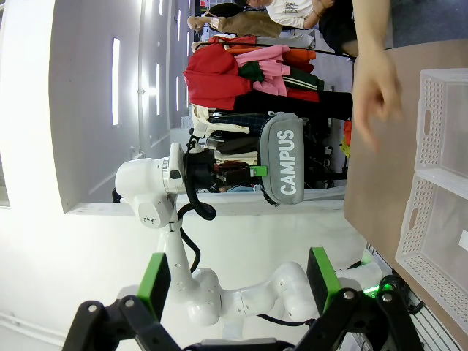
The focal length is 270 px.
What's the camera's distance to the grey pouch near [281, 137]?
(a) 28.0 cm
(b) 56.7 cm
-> (b) 56.7 cm
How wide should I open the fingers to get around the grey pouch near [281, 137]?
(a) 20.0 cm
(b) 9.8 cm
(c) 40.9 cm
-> (b) 9.8 cm
